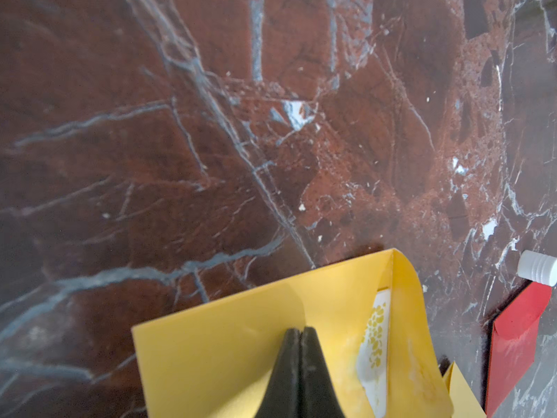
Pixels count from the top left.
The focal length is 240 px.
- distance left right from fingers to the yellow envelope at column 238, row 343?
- left 0.022m
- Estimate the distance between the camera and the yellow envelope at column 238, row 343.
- about 0.085m
